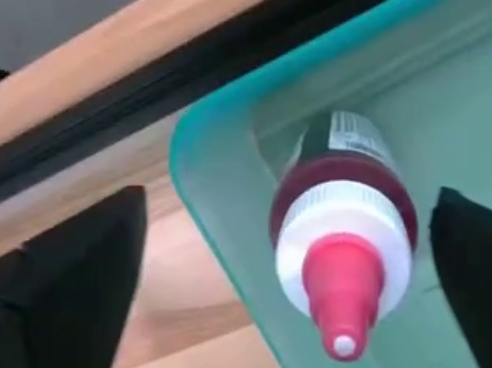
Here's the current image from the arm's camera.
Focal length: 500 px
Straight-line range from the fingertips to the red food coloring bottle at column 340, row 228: 19 millimetres.
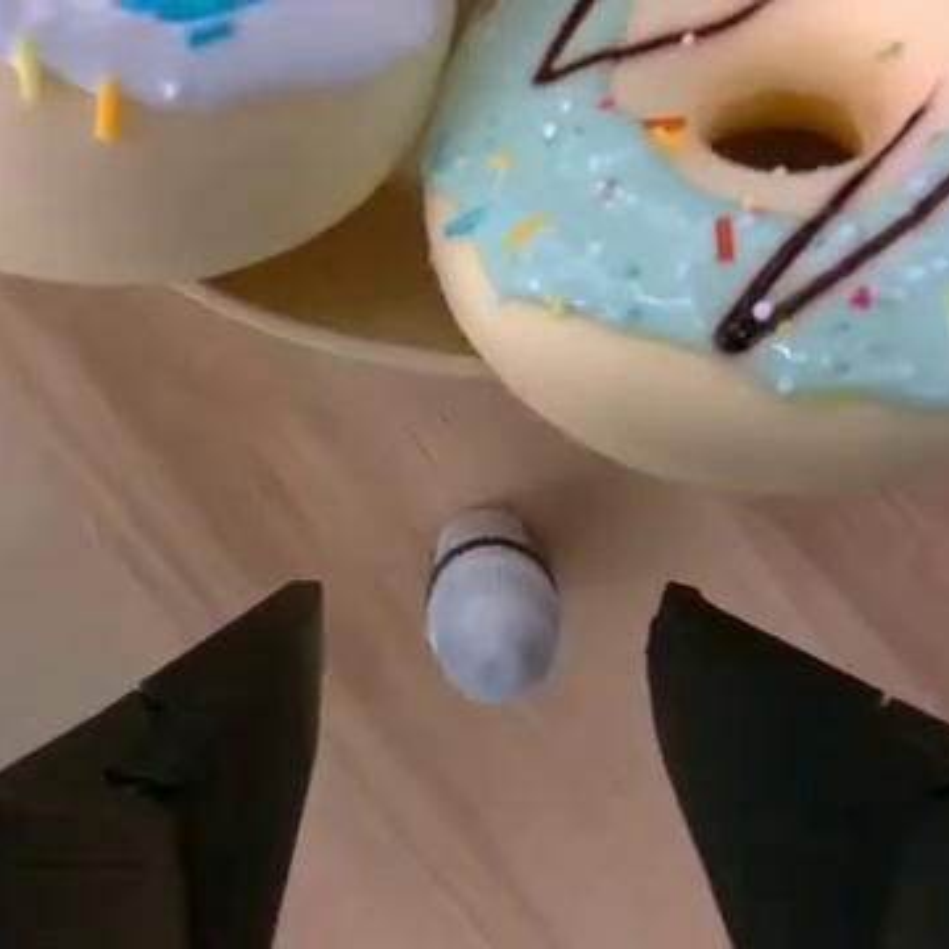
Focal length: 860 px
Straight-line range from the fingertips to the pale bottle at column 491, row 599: 6 millimetres.
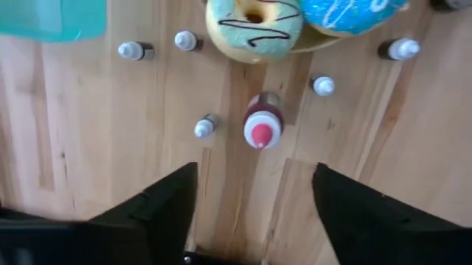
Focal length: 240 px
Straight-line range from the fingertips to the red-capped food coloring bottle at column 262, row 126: 67 millimetres.
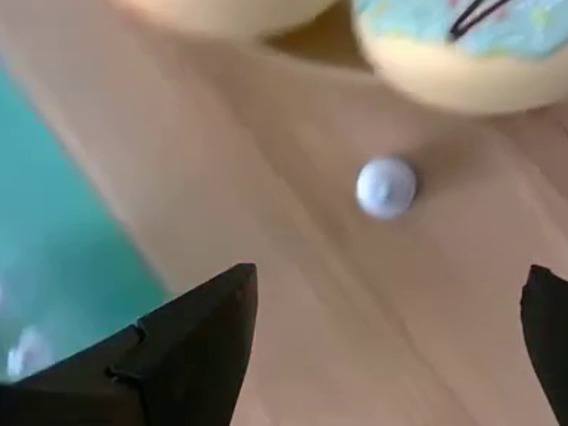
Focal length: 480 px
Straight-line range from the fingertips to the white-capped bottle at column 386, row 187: 36 millimetres.
